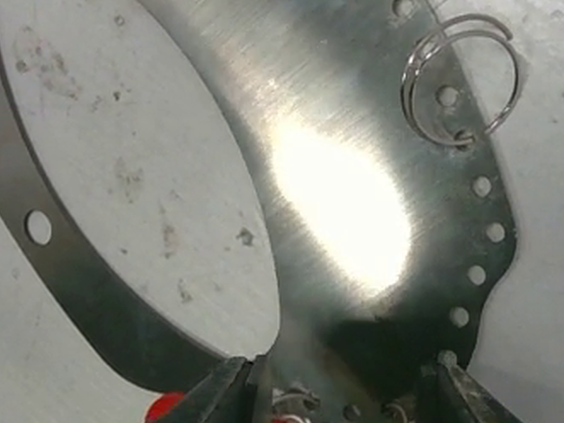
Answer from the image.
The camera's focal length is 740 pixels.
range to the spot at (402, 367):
6.3 inches
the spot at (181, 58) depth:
6.8 inches
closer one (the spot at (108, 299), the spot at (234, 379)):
The spot at (234, 379)
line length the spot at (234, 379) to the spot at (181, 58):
2.9 inches
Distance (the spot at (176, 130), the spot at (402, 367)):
2.9 inches
